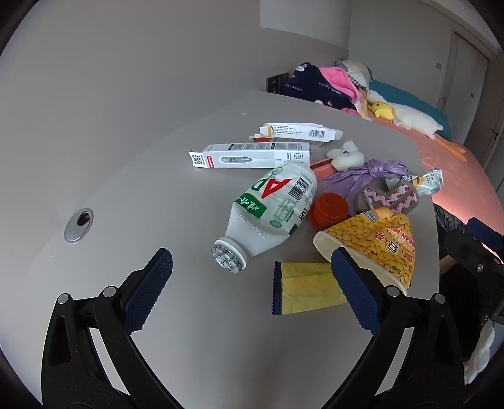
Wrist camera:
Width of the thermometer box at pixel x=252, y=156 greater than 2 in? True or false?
False.
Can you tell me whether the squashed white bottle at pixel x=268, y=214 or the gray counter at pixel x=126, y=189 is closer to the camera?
squashed white bottle
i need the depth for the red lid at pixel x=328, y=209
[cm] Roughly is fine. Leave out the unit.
18
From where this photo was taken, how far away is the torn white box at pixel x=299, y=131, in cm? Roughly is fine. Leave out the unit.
28
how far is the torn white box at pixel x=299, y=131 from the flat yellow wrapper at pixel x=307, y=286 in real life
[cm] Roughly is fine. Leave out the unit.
22
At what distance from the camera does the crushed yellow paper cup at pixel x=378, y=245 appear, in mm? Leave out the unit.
137
